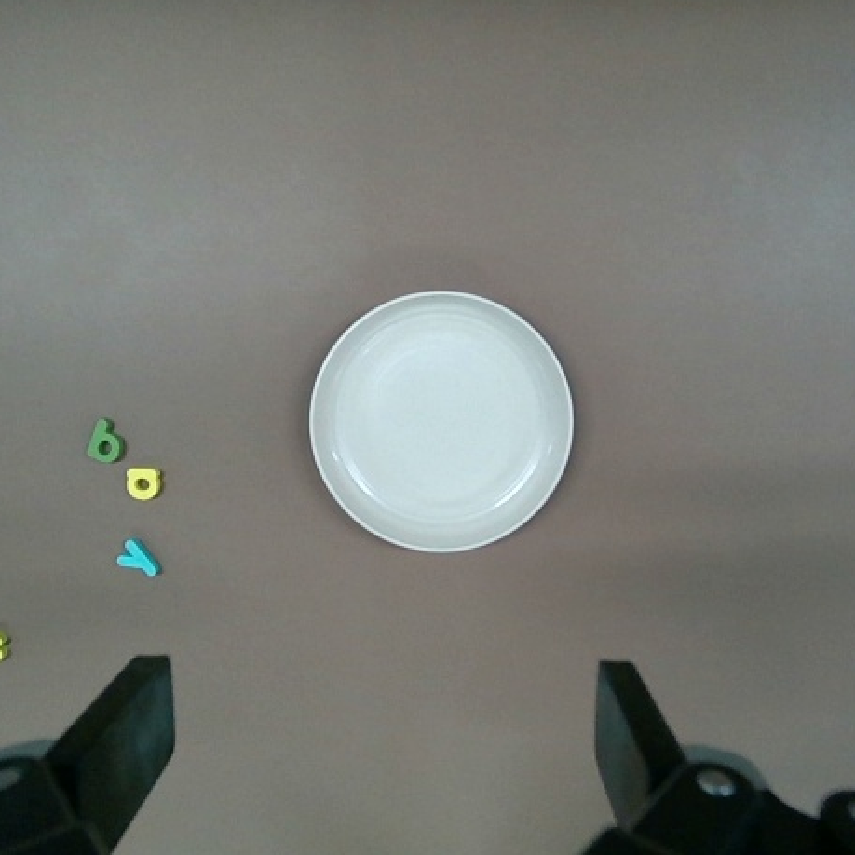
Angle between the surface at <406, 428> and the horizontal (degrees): 2
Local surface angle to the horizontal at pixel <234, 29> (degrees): 0
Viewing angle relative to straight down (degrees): 8
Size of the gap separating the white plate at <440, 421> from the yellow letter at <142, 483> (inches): 5.0
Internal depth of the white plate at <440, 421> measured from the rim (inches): 0.7
